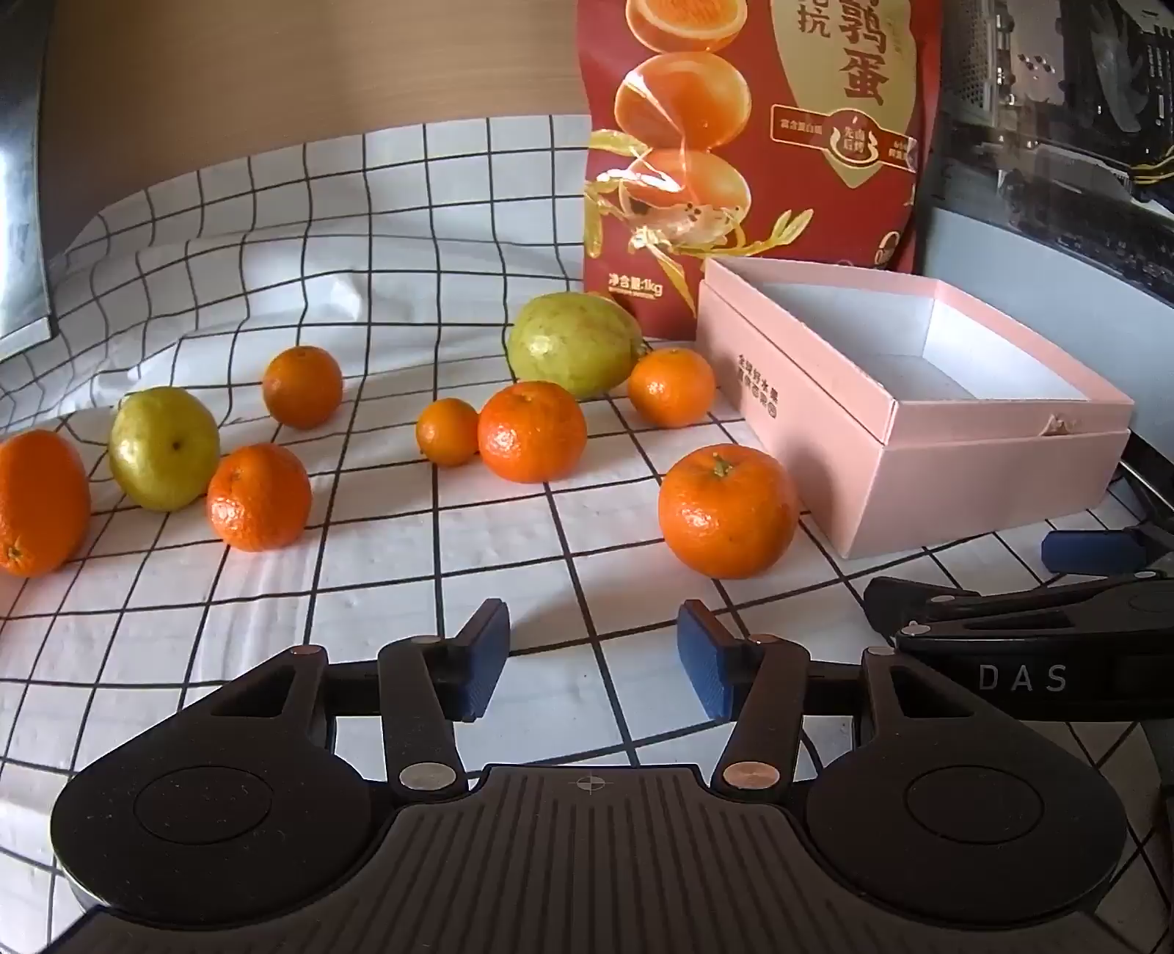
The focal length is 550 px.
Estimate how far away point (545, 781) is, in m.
0.059
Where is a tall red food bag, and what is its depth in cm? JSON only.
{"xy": [752, 127], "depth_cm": 27.9}
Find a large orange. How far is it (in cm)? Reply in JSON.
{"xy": [727, 508], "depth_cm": 16.6}
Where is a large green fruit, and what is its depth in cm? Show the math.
Pixel: (580, 343)
Endpoints: (515, 324), (635, 361)
Span in the image = √((635 - 515)² + (361 - 324)²) = 126 px
Physical span ≈ 6.4 cm
Distance = focal length × physical span / span in the image = 550 × 6.4 / 126 = 27.9 cm
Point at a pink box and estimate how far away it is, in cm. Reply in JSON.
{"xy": [927, 419], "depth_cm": 15.9}
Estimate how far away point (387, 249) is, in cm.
33.3
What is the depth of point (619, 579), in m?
0.188
